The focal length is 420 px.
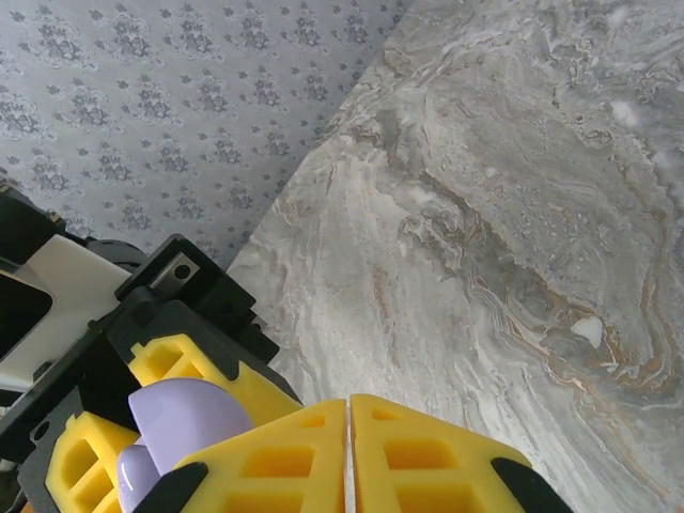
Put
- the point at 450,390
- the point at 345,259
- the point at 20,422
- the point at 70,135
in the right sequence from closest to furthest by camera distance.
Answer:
the point at 20,422, the point at 450,390, the point at 345,259, the point at 70,135

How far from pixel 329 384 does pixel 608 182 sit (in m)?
0.315

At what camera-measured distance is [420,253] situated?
0.424 metres

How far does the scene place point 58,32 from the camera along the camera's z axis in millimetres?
534

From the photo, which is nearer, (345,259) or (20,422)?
(20,422)

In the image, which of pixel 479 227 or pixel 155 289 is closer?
pixel 155 289

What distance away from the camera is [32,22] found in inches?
20.47

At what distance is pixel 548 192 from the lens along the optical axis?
349 millimetres

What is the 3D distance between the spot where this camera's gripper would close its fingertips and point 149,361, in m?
0.072

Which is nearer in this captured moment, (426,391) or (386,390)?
(426,391)

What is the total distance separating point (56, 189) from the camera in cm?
61.2

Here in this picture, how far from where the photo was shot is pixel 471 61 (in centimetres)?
49.2

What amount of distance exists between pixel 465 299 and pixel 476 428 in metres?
0.106

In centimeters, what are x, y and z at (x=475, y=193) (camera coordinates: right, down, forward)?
(12.8, -6.1, 40.5)

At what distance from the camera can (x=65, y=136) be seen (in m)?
0.587

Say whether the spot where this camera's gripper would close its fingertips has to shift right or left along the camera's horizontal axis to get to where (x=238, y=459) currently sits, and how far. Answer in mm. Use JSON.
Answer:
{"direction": "left", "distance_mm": 17}

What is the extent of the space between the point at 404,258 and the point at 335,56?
43.7 cm

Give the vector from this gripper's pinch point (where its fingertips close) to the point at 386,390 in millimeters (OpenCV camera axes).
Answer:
(39, 88, 292)

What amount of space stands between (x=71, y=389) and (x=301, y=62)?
2.142 feet

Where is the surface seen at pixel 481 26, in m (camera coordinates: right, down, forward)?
(0.169, -0.283, 0.507)

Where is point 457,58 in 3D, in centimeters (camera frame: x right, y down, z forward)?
(14.2, -24.6, 51.3)

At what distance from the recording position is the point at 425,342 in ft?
1.232

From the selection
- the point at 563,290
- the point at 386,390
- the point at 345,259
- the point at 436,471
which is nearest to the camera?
the point at 436,471

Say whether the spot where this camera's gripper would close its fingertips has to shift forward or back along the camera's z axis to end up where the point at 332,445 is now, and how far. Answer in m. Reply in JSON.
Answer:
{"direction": "back", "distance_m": 0.025}

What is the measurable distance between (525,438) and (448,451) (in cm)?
25.9

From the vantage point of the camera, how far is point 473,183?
0.412 metres

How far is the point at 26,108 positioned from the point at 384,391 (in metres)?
0.589
